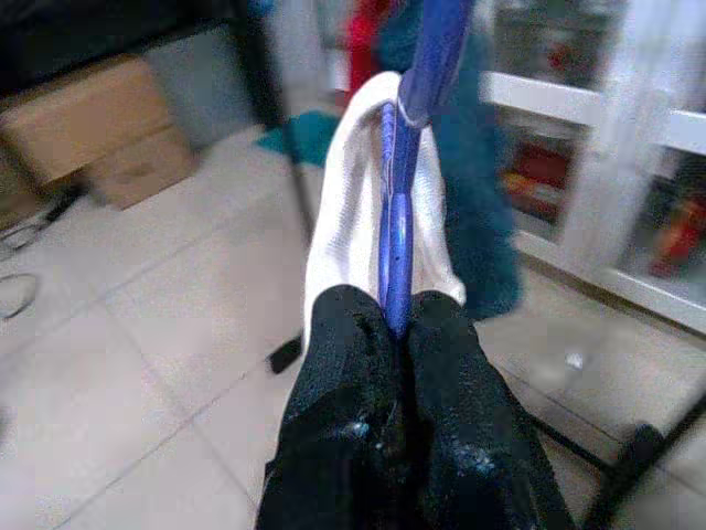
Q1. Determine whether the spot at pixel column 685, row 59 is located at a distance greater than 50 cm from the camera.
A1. yep

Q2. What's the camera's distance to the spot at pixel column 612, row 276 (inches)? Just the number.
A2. 37.7

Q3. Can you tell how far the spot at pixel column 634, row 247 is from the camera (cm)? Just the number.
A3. 91.7

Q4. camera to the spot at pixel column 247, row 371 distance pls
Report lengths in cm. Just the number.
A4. 103.2

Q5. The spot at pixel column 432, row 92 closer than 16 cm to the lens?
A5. yep

